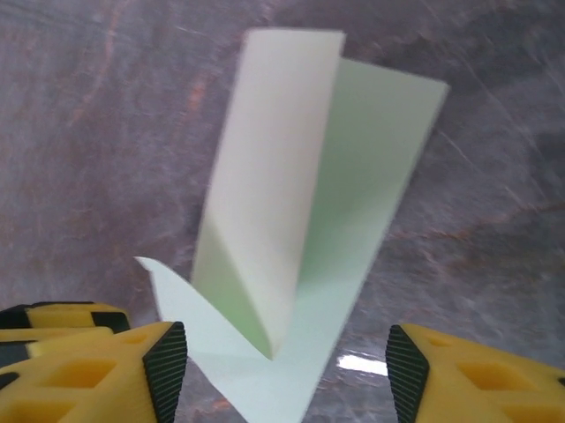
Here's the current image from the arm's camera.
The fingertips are 54 millimeters off the tabletop.
